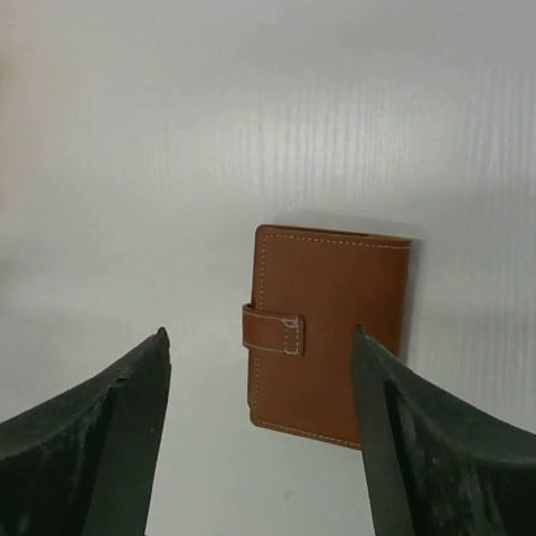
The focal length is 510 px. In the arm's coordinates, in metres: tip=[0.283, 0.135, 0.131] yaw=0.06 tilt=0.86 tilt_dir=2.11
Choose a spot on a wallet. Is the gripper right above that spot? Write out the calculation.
Wallet: pixel (324, 281)
Spot straight below the gripper: (367, 293)
Error right in the picture ≈ -0.020 m
Error up in the picture ≈ 0.005 m
Picture right, in the arm's axes = (cos(yaw), sin(yaw)) = (cos(0.06), sin(0.06)) = (0.998, 0.060)
Picture up, in the arm's axes = (-sin(yaw), cos(yaw)) = (-0.060, 0.998)
Move = error right × picture right + error up × picture up = -0.020 × (0.998, 0.060) + 0.005 × (-0.060, 0.998) = (-0.020, 0.004) m
New position = tip + move = (0.283, 0.135) + (-0.020, 0.004) = (0.263, 0.139) m
Length of the move = √((-0.020)² + 0.004²) = 0.02040 m
Lined up (within 0.02 m)? 0.02040 ≥ 0.02, so no
